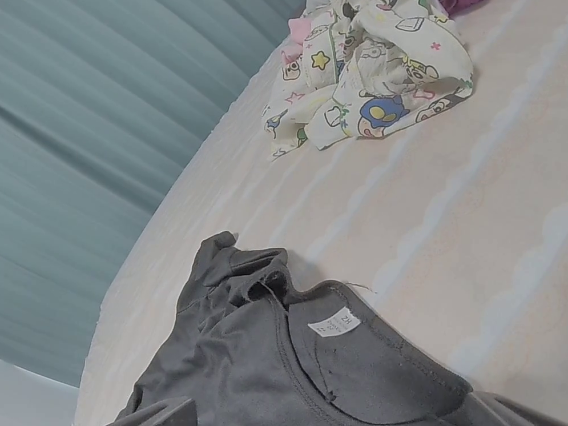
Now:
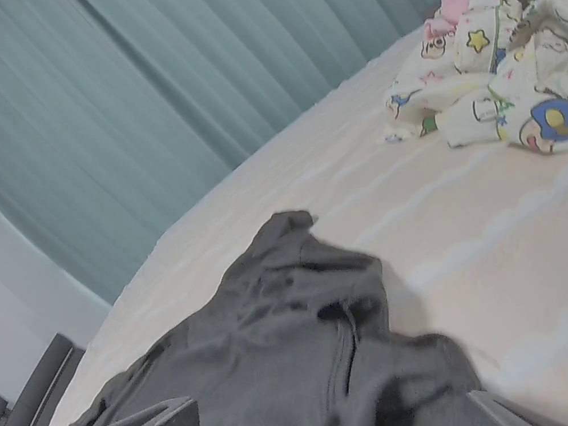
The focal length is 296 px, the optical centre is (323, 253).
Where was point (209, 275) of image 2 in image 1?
[164, 312]
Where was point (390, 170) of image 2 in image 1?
[281, 180]
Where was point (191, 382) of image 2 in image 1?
[180, 392]
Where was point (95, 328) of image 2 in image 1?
[69, 411]
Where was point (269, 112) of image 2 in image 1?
[170, 149]
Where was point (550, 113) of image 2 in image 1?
[373, 110]
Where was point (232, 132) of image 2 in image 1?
[140, 178]
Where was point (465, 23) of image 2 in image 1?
[307, 48]
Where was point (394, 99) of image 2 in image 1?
[269, 123]
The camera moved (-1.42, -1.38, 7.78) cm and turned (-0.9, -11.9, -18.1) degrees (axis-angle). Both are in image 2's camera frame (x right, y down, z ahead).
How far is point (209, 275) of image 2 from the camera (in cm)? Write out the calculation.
Match in image 1: (164, 312)
Lens distortion: too large to triangulate
Estimated depth ≈ 44.3 cm
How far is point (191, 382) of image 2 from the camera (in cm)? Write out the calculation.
Match in image 1: (180, 392)
Lens distortion: too large to triangulate
Estimated depth ≈ 26.0 cm
